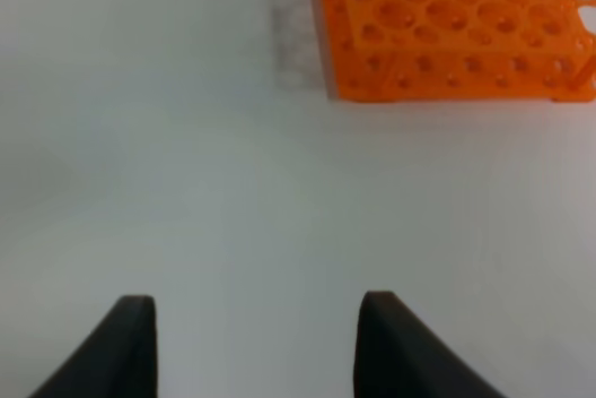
Q: Check whether the rack located at [461, 25] sits less than 80 centimeters away from the jaw tips.
A: yes
